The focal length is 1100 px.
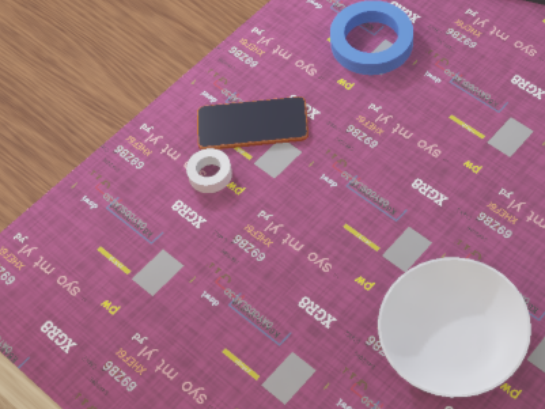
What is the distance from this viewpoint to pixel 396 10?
151.9 centimetres

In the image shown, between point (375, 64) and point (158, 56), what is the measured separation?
1.186 metres

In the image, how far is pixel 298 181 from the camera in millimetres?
1415

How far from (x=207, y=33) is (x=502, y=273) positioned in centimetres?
144.1

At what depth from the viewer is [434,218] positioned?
1.366m

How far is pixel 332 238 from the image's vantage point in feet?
4.481

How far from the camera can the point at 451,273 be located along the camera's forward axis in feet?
4.258

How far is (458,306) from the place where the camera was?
4.248 ft

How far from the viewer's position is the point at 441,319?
128.8 centimetres

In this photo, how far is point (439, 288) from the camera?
1.301 m

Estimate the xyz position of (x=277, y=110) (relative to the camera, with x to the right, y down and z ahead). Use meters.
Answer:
(0.007, -0.124, 1.467)

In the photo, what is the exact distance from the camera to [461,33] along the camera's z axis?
151.7 centimetres

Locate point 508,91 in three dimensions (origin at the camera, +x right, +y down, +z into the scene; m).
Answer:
(0.317, -0.151, 1.456)

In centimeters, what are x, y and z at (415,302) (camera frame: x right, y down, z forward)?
(16.7, 11.5, 129.6)
